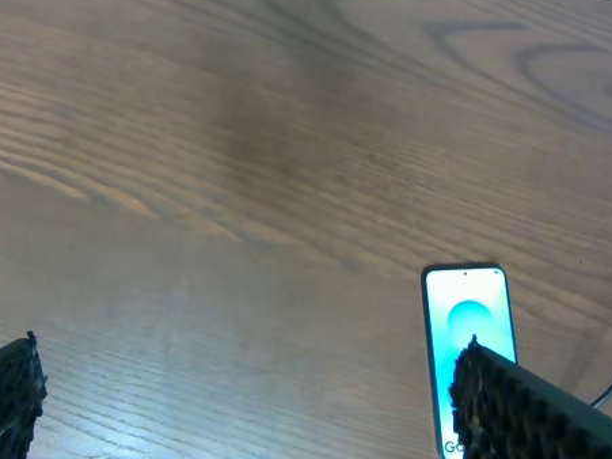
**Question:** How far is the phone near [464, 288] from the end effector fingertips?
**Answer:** about 34.0 centimetres

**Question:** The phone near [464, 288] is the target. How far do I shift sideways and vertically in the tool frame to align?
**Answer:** right 18.3 centimetres, down 15.2 centimetres

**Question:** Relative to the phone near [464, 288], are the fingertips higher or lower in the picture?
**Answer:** lower

